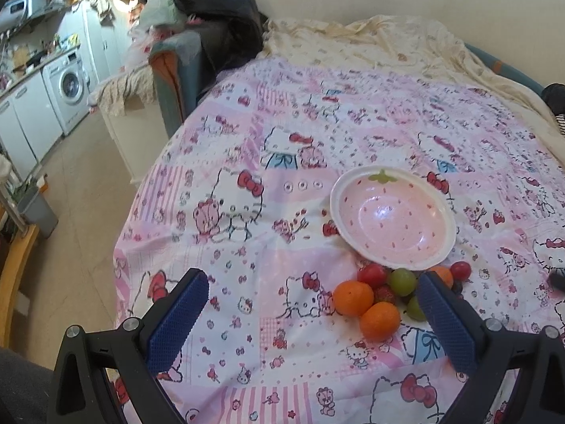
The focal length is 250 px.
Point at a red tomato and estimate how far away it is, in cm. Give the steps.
Location: (372, 275)
Edge pixels: (360, 268), (385, 282)
Span in pixels = √((385 − 360)² + (282 − 268)²) = 29 px
True span ≈ 3.3 cm
Depth = focal length × true span ÷ span in pixels = 250 × 3.3 ÷ 29 = 28.4 cm
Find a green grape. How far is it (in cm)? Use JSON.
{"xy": [402, 281], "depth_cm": 25.1}
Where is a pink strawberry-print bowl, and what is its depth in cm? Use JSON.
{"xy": [392, 217], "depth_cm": 36.5}
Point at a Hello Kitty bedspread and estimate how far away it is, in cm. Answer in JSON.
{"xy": [270, 169], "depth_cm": 37.7}
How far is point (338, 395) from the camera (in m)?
0.162
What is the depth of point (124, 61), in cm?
56.5
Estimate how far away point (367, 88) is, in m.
0.676
